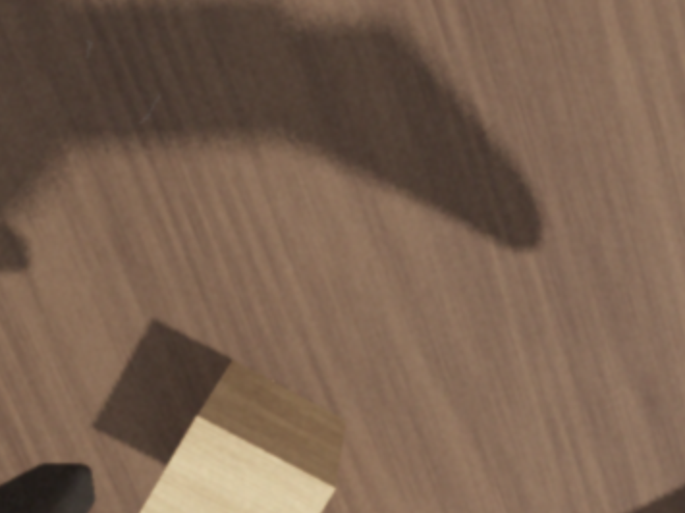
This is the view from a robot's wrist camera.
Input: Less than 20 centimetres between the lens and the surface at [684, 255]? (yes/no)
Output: Yes.
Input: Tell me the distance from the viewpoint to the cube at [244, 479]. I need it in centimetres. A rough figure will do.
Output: I'd say 13 centimetres.
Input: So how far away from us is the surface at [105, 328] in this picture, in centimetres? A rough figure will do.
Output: I'd estimate 15 centimetres.
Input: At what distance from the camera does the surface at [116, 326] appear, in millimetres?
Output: The depth is 149 millimetres.
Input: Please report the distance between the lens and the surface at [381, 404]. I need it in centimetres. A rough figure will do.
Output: Its depth is about 15 centimetres.
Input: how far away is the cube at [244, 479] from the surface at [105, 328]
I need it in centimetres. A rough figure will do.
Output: Best guess: 4 centimetres.
